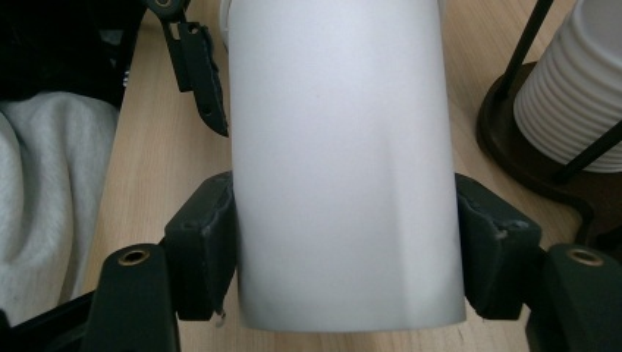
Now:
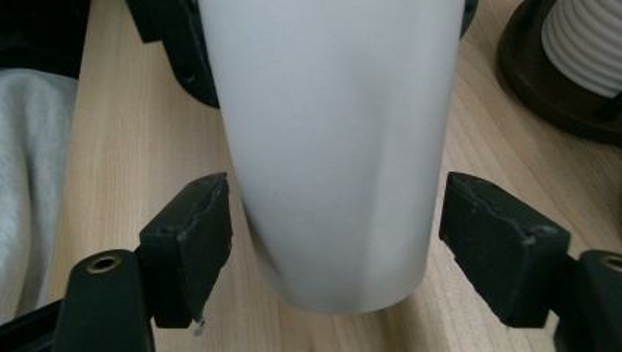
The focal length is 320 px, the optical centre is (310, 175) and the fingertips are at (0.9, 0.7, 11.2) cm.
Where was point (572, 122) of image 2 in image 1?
[534, 182]
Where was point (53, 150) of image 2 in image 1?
[88, 159]
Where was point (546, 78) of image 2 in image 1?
[514, 143]
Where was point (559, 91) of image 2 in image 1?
[524, 155]
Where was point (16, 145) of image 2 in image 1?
[62, 154]
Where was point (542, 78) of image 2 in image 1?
[511, 143]
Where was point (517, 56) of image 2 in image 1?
[492, 123]
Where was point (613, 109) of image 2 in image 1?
[566, 174]
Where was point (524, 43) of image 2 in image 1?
[499, 111]
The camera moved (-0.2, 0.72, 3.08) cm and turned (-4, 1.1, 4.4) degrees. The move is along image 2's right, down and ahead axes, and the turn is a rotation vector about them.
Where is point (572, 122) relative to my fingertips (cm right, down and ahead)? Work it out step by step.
Match in image 1: (534, 182)
Lens distortion: small
Without the rotation = (534, 182) rotated by (4, -1.1, -4.4) degrees = (525, 143)
Disparity in x = 525 − 572 = -47 px
Pixels from centre = 525 − 310 = 215 px
Depth = (focal length × move right − pixels from centre × move ahead) ÷ disparity = (320 × (-0.2) − 215 × 3.08) ÷ (-47) = (-64 − 662.2) ÷ (-47) = -726.2 ÷ (-47) = 15.5 cm
Right of the camera ≈ 12.9 cm
Down from the camera ≈ -2.6 cm
From the fingertips = (right, down, depth) − fingertips = (12.9, -2.6, 15.5) − (0.9, 0.7, 11.2) = (12.0, -3.3, 4.3) cm
Is that point where the fingertips would close? no
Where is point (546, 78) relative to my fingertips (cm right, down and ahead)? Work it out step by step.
Match in image 1: (514, 143)
Lens distortion: small
Without the rotation = (514, 143) rotated by (4, -1.1, -4.4) degrees = (504, 105)
Disparity in x = 504 − 546 = -42 px
Pixels from centre = 504 − 310 = 194 px
Depth = (focal length × move right − pixels from centre × move ahead) ÷ disparity = (320 × (-0.2) − 194 × 3.08) ÷ (-42) = (-64 − 597.52) ÷ (-42) = -661.52 ÷ (-42) = 15.8 cm
Right of the camera ≈ 11.8 cm
Down from the camera ≈ -4.9 cm
From the fingertips = (right, down, depth) − fingertips = (11.8, -4.9, 15.8) − (0.9, 0.7, 11.2) = (10.9, -5.6, 4.6) cm
Is that point where the fingertips would close? no
